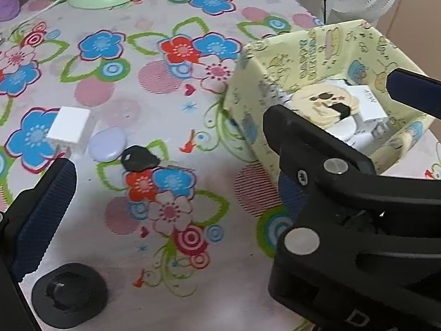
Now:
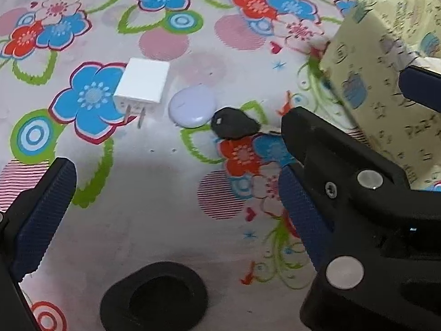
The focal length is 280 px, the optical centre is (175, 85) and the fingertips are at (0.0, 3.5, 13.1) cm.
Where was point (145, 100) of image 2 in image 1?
[67, 141]
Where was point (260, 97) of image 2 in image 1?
[165, 136]
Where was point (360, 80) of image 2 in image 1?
[252, 119]
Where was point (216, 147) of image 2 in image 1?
[123, 177]
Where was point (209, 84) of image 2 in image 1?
[123, 126]
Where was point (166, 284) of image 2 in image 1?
[75, 281]
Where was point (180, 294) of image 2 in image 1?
[86, 289]
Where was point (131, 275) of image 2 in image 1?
[51, 272]
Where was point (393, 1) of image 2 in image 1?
[292, 41]
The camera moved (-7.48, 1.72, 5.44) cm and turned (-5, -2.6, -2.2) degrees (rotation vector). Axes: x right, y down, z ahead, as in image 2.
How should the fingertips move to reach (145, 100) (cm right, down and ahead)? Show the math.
Match in image 1: (67, 141)
Lens distortion: too large to triangulate
Depth by eye ≈ 21.8 cm
Right of the camera = (x - centre x) * depth / focal length = (145 - 175) * 21.8 / 280 = -2.3 cm
Down from the camera = (y - centre y) * depth / focal length = (100 - 85) * 21.8 / 280 = 1.2 cm
From the fingertips = (right, down, depth) - fingertips = (-2.3, 1.2, 21.8) - (0.0, 3.5, 13.1) = (-2.3, -2.3, 8.7) cm
Between the fingers? no
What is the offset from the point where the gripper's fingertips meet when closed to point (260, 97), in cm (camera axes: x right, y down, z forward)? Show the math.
Match in image 1: (165, 136)
Lens distortion: small
With the camera's turn undone = (165, 136) rotated by (5, 2.6, 2.2) degrees = (176, 111)
Parallax in x = 176 - 260 = -84 px
Pixels from centre = 176 - 175 = 1 px
Depth = (focal length * move right - pixels from centre * move ahead) / parallax = (280 * (-7.48) - 1 * 5.44) / (-84) = (-2094.4 - 5.44) / (-84) = -2099.84 / (-84) = 25.0 cm
Right of the camera ≈ 7.8 cm
Down from the camera ≈ 1.1 cm
From the fingertips = (right, down, depth) - fingertips = (7.8, 1.1, 25.0) - (0.0, 3.5, 13.1) = (7.8, -2.4, 11.9) cm
Between the fingers? no
